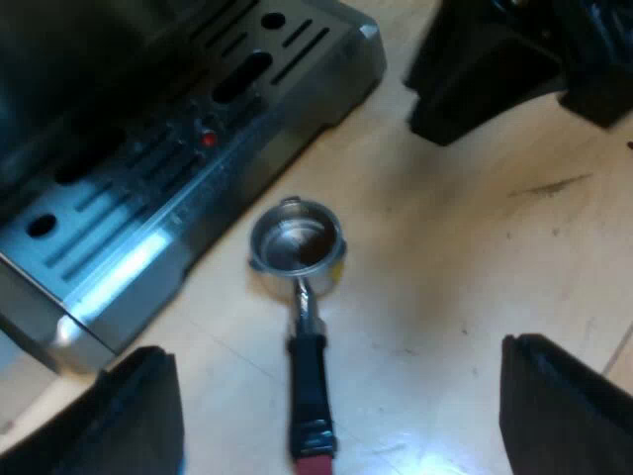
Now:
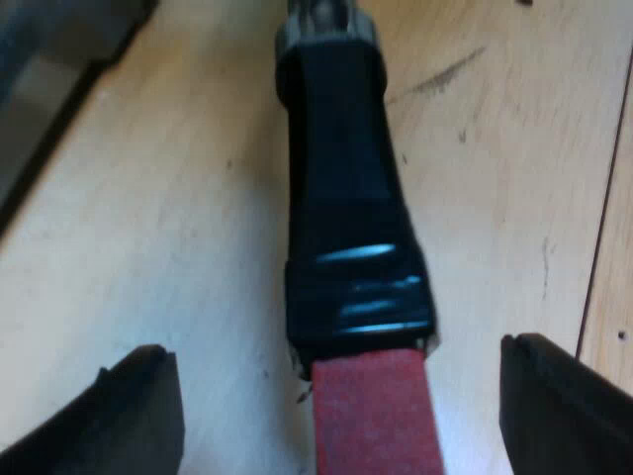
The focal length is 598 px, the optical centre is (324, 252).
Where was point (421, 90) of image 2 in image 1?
[535, 193]
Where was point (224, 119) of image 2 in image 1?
[393, 179]
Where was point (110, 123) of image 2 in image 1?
[321, 164]
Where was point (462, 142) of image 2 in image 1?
[555, 235]
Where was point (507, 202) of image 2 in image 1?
[574, 285]
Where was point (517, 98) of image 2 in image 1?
[605, 216]
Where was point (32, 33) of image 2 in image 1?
[297, 103]
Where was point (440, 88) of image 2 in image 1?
[550, 194]
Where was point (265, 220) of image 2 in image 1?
[402, 251]
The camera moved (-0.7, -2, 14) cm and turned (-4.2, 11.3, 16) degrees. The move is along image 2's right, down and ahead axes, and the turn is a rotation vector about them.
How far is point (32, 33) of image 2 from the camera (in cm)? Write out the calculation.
Same point in image 1: (297, 103)
Lens distortion: small
Without the rotation = (297, 103) rotated by (4.2, -11.3, -16) degrees = (126, 81)
Shift in x = 126 - 32 = 94 px
Pixels from centre = 126 - 324 = -198 px
Depth = (focal length * move right - pixels from centre * move ahead) / shift = (598 * (-0.7) - (-198) * 14) / 94 = (-418.6 - (-2772)) / 94 = 2353.4 / 94 = 25.0 cm
